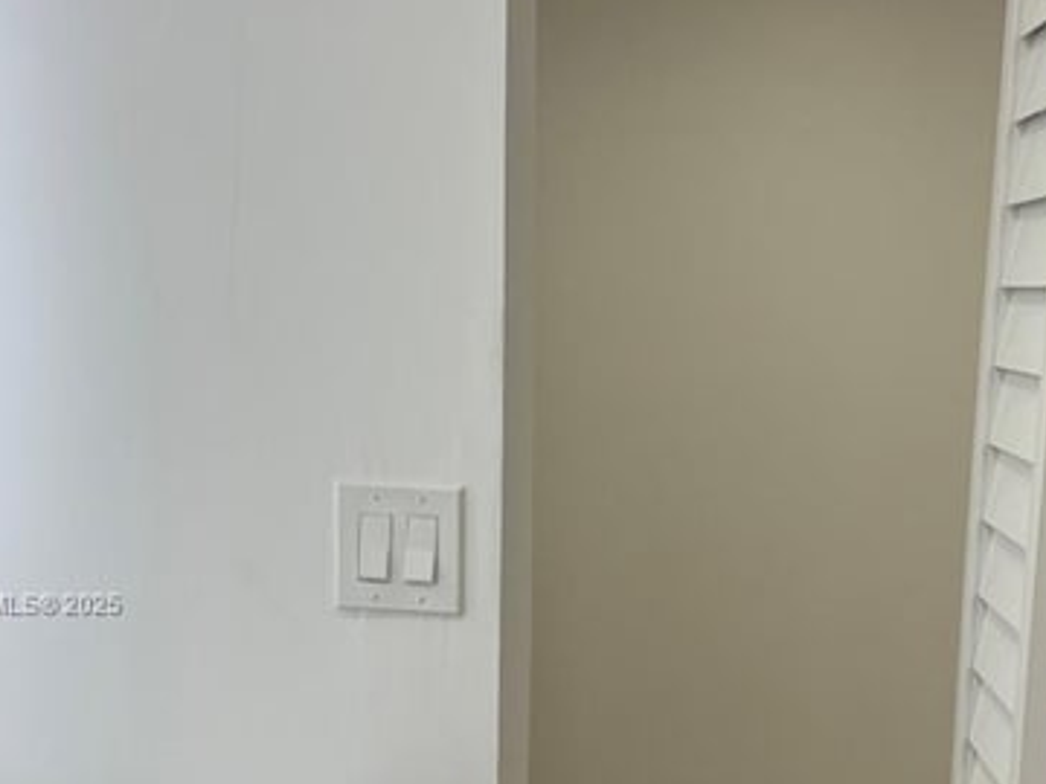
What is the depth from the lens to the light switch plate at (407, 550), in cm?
166.2
